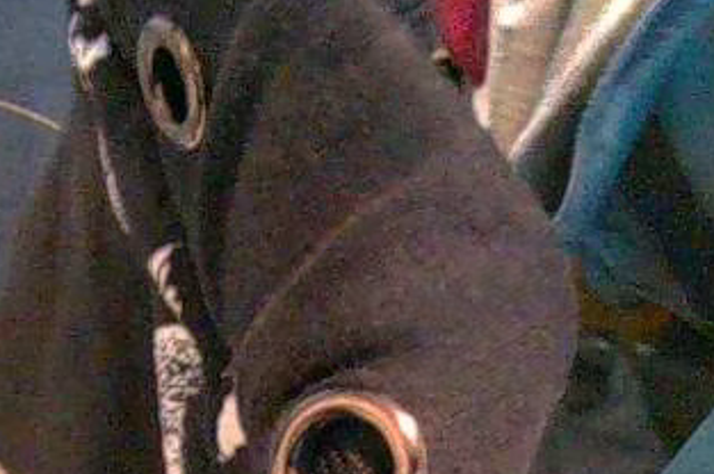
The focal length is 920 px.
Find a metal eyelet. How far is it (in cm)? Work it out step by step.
Position in the image: (179, 119)
Endpoints: (160, 16), (182, 146)
Span in pixels = √((182 - 160)² + (146 - 16)²) = 132 px
Physical span ≈ 1.5 cm
Depth = focal length × physical span / span in pixels = 920 × 1.5 / 132 = 10.5 cm
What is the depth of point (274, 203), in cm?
8.1
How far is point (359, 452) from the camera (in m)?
0.068
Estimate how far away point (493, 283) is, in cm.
6.8
